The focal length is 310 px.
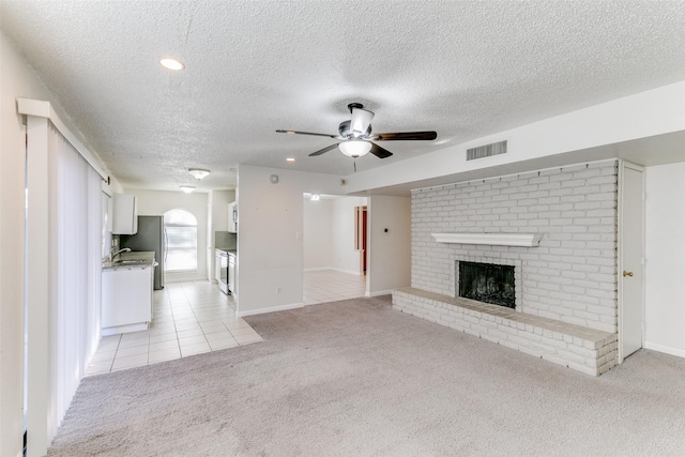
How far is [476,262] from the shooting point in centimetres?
468

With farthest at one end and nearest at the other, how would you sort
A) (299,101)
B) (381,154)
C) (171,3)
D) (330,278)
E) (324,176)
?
(330,278), (324,176), (381,154), (299,101), (171,3)

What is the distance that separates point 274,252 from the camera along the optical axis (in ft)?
17.8

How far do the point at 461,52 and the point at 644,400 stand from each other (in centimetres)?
310

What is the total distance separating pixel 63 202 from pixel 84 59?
3.60ft

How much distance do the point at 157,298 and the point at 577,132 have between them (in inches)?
285

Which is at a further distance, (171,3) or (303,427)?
(303,427)

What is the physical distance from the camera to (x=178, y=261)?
8.29 meters

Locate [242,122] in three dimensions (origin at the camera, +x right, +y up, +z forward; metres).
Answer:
(-1.02, 1.08, 3.16)

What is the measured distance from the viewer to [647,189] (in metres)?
3.73

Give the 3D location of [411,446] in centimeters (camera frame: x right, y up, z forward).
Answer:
(45, -141, 201)

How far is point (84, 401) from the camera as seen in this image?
2.56 m

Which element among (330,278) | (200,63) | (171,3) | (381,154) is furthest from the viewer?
(330,278)

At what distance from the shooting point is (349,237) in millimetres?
9750

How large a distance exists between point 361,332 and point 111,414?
273cm

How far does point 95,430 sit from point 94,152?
3.62 meters

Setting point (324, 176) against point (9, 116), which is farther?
point (324, 176)

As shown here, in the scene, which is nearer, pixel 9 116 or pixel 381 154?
pixel 9 116

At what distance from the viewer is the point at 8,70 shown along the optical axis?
5.65ft

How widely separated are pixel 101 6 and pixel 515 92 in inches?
108

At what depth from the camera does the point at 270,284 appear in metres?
5.36

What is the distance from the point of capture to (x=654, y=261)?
3.68m

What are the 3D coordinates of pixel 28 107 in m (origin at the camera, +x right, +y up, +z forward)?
(-1.84, 0.71, 1.82)
